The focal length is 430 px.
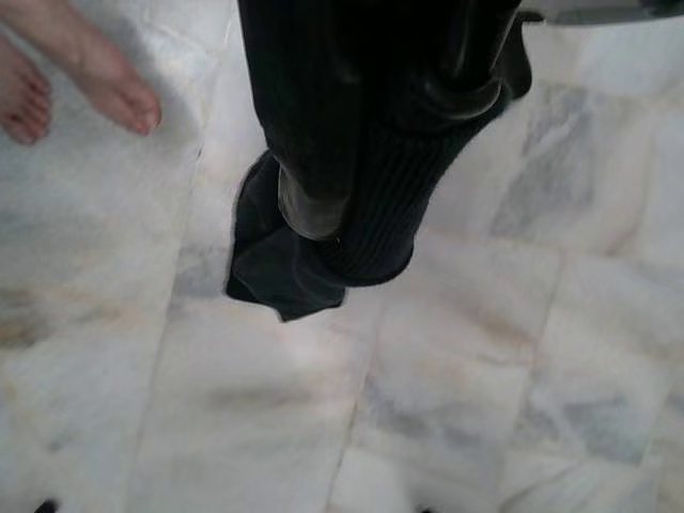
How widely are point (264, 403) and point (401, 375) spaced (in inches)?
8.60

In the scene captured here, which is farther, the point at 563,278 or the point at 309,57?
the point at 563,278

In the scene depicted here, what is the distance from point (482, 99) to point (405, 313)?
0.613 meters

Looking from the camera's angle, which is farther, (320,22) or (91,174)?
(91,174)

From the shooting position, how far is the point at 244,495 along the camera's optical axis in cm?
68.1

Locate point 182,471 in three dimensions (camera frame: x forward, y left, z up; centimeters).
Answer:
(66.2, 24.8, -32.0)

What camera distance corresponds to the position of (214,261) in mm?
617

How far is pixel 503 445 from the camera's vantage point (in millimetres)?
718

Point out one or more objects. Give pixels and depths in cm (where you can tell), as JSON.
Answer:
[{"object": "marble floor", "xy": [449, 406], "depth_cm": 69.6}, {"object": "dark garment", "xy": [294, 268]}]

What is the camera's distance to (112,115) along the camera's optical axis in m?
0.489

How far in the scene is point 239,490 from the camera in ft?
2.226

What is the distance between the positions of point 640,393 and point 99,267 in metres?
0.894

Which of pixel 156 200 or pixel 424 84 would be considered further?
pixel 156 200

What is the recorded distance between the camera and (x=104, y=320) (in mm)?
611

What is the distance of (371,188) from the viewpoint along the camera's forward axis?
6.7 cm

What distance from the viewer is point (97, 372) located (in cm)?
62.1

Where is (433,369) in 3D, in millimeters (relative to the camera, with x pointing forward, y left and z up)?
(682, -147, -165)

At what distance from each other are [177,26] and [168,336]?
0.426 metres
